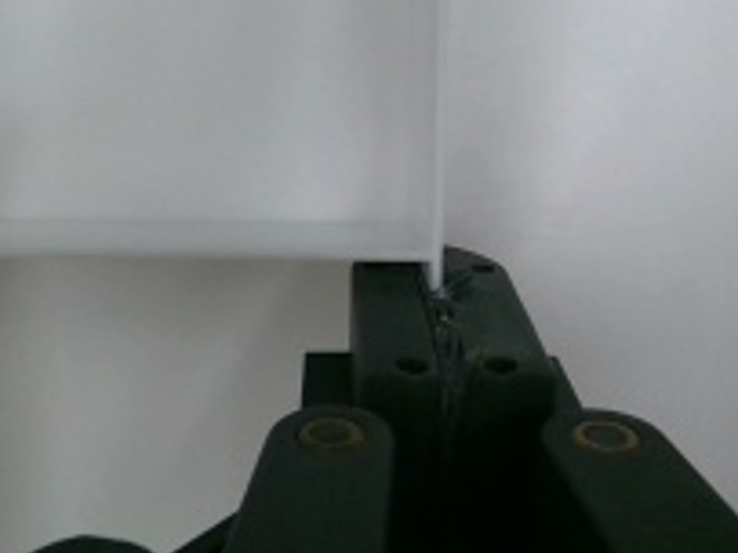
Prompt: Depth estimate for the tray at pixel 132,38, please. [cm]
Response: 16.6 centimeters.

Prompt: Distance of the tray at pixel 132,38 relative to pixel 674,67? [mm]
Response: 114 millimeters.

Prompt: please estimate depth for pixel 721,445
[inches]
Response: 7.0 inches.

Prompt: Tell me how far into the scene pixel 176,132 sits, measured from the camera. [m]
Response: 0.169 meters.

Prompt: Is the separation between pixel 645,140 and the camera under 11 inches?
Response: Yep.

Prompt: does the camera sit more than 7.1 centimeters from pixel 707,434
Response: Yep.

